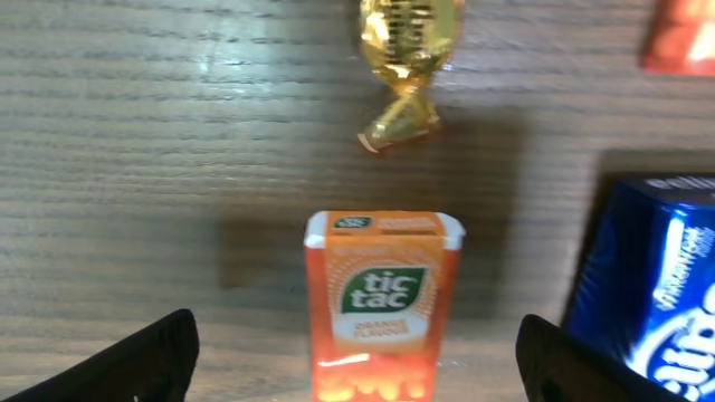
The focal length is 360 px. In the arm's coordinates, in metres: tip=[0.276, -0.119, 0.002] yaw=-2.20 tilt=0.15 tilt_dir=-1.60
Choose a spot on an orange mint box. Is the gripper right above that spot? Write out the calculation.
Orange mint box: at (383, 302)
Going straight down, the gripper lands at: (350, 333)
Gap right in the picture ~ 0.010 m
Gap up in the picture ~ 0.011 m
Picture right, in the arm's axes = (cos(yaw), sin(yaw)) = (cos(-2.20), sin(-2.20)) = (-0.589, -0.808)
Picture up, in the arm's axes = (-sin(yaw), cos(yaw)) = (0.808, -0.589)
Move = gap right * picture right + gap up * picture up = 0.010 * (-0.589, -0.808) + 0.011 * (0.808, -0.589) = (0.003, -0.015) m
Goal = tip + move = (0.276, -0.119) + (0.003, -0.015) = (0.279, -0.134) m
Length of the move = sqrt(0.003**2 + (-0.015)**2) = 0.015 m
Lined up (within 0.02 m)? 0.015 < 0.02, so yes
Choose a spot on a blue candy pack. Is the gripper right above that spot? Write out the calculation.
Blue candy pack: at (658, 290)
Going straight down, the gripper lands at: (350, 333)
Gap right in the picture ~ 0.070 m
Gap up in the picture ~ 0.019 m
Picture right, in the arm's axes = (cos(yaw), sin(yaw)) = (cos(-2.20), sin(-2.20)) = (-0.589, -0.808)
Picture up, in the arm's axes = (-sin(yaw), cos(yaw)) = (0.808, -0.589)
Move = gap right * picture right + gap up * picture up = 0.070 * (-0.589, -0.808) + 0.019 * (0.808, -0.589) = (-0.026, -0.068) m
Goal = tip + move = (0.276, -0.119) + (-0.026, -0.068) = (0.250, -0.187) m
Length of the move = sqrt((-0.026)**2 + (-0.068)**2) = 0.073 m
Lined up (within 0.02 m)? 0.073 >= 0.02, so no
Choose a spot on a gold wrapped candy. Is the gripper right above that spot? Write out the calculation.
Gold wrapped candy: at (407, 46)
Going straight down, the gripper lands at: (350, 333)
Gap right in the picture ~ 0.013 m
Gap up in the picture ~ 0.071 m
Picture right, in the arm's axes = (cos(yaw), sin(yaw)) = (cos(-2.20), sin(-2.20)) = (-0.589, -0.808)
Picture up, in the arm's axes = (-sin(yaw), cos(yaw)) = (0.808, -0.589)
Move = gap right * picture right + gap up * picture up = 0.013 * (-0.589, -0.808) + 0.071 * (0.808, -0.589) = (0.050, -0.052) m
Goal = tip + move = (0.276, -0.119) + (0.050, -0.052) = (0.326, -0.171) m
Length of the move = sqrt(0.050**2 + (-0.052)**2) = 0.072 m
Lined up (within 0.02 m)? 0.072 >= 0.02, so no
